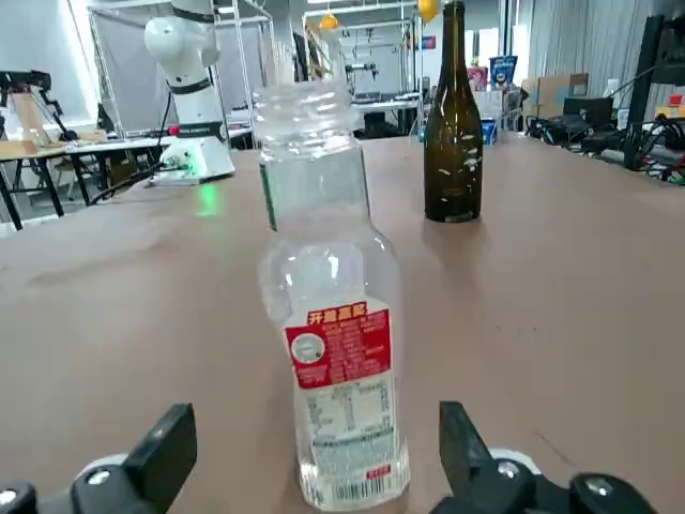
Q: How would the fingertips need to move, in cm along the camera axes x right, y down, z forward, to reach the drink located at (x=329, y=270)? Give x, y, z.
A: (0.3, -5.0, 0.0)
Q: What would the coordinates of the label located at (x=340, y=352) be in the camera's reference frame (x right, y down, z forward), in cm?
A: (-0.1, 3.7, 16.3)
